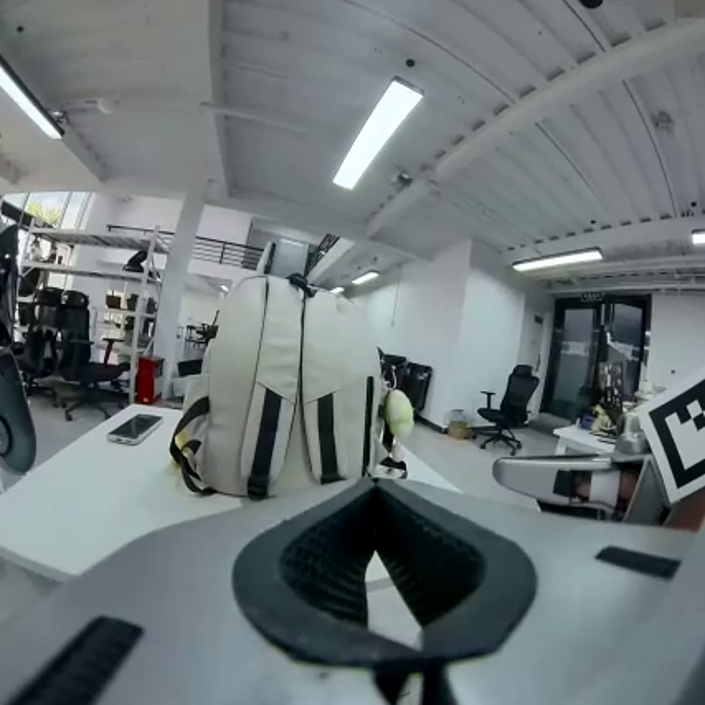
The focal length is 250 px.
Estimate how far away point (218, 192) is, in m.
2.55
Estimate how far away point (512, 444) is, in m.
3.13
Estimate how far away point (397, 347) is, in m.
4.52
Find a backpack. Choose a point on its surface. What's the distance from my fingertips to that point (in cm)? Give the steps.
Where the fingertips would meet: pixel (389, 477), depth ≈ 11.0 cm
Backpack: pixel (279, 383), depth ≈ 37.3 cm
Ahead = object depth - fingertip depth = 37.3 - 11.0 = 26.3 cm
Right of the fingertips ≈ -15.2 cm
Down from the fingertips ≈ -2.0 cm
Distance = √(ahead² + right² + down²) = √(26.3² + (-15.2)² + (-2.0)²) = 30.4 cm
